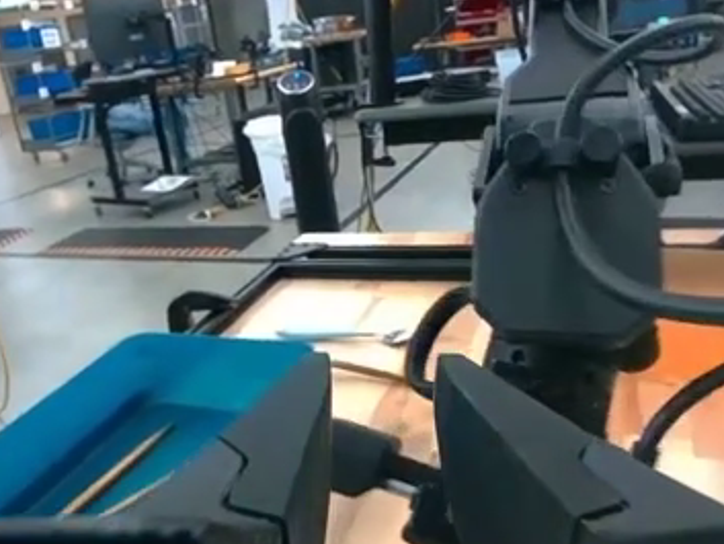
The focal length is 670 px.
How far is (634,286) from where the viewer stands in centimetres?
19.8

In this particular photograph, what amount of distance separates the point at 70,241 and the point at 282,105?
8.539 feet

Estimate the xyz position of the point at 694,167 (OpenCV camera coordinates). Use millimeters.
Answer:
(486, -154, 998)

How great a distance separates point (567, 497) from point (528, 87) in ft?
0.958

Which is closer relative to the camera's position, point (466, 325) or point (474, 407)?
point (474, 407)

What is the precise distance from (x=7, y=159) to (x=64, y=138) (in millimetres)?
692

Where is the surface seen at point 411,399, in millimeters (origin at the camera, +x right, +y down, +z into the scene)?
(40, 107, 566)

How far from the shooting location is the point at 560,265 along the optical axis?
22.0cm

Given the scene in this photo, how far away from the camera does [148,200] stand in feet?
14.656

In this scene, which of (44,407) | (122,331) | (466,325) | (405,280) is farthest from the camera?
(122,331)

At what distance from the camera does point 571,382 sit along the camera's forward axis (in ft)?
0.880

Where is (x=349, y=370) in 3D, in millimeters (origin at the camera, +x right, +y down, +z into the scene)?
(-13, 92, 623)

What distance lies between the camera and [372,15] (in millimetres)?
1150

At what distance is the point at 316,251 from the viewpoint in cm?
89.7

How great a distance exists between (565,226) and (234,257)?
131.09 inches

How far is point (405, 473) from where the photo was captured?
0.298 metres

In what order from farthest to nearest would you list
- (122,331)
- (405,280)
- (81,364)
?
(122,331)
(81,364)
(405,280)

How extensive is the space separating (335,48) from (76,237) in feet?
8.257

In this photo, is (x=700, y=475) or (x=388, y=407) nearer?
(x=700, y=475)

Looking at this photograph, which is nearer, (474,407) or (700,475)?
(474,407)

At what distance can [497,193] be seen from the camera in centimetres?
22.9

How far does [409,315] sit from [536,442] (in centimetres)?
64.3

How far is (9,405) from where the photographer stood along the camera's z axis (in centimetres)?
233.3
